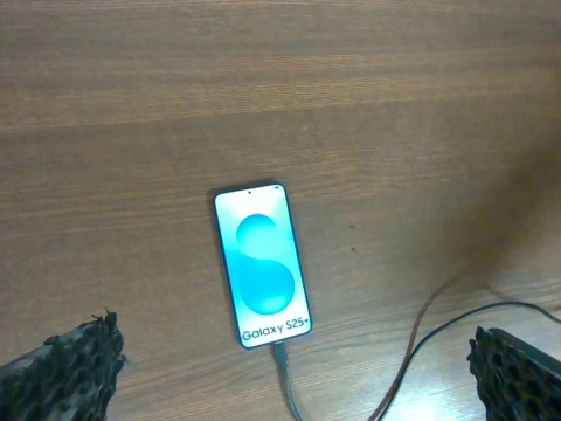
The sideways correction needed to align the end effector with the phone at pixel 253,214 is 52 millimeters left.
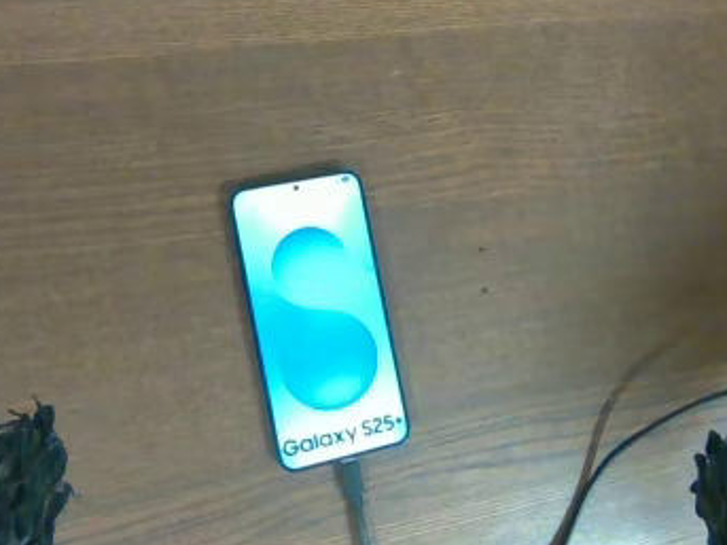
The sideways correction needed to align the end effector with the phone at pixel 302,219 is 52 millimeters left.
